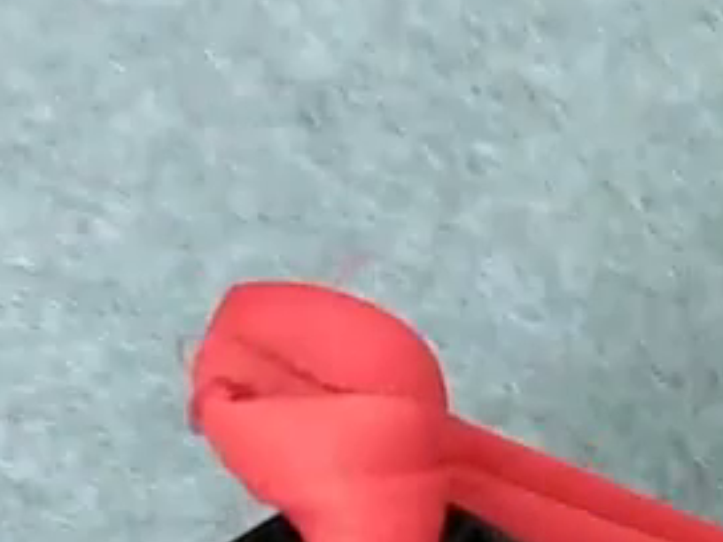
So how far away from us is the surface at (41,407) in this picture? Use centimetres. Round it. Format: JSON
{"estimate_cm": 33}
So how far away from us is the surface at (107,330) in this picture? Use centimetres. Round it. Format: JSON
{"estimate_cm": 34}
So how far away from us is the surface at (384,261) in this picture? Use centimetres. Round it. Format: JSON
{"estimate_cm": 35}
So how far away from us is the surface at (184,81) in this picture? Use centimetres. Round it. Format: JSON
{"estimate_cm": 37}
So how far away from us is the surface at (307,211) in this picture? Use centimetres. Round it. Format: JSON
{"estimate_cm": 35}
